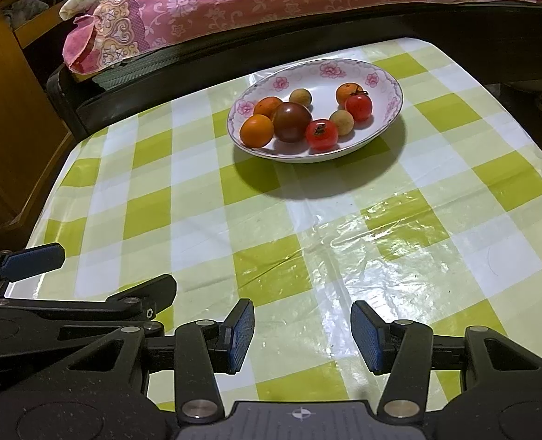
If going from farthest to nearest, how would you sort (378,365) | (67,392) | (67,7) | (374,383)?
(67,7) > (374,383) > (378,365) > (67,392)

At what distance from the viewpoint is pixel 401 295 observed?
0.712 feet

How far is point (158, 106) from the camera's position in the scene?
464 millimetres

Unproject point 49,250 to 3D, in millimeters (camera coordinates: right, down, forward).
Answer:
(-154, 20, 201)

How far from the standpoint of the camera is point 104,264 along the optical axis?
307 millimetres

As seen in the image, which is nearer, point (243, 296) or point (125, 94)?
point (243, 296)

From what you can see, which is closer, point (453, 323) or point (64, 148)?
point (453, 323)

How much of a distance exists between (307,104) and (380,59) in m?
0.142

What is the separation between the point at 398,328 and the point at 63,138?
3.507 ft

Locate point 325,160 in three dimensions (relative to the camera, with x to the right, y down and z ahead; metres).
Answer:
(0.046, -0.051, 0.289)

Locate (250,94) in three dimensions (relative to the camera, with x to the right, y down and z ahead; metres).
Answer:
(-0.026, -0.145, 0.380)

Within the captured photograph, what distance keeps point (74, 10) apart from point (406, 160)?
54.7 centimetres

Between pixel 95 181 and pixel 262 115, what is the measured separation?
0.790ft

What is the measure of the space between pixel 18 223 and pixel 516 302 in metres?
0.934

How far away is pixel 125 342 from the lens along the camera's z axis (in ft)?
0.265

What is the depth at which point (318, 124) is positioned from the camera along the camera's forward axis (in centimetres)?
29.5

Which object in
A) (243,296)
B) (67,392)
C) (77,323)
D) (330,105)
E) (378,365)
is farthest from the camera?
(330,105)

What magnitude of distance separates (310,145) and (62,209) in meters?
0.301

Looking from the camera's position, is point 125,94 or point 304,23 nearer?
point 304,23

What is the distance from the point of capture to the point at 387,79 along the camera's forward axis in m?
0.325

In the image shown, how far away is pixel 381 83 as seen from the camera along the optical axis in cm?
33.4

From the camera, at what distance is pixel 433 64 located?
37.2 centimetres

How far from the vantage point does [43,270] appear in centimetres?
19.6
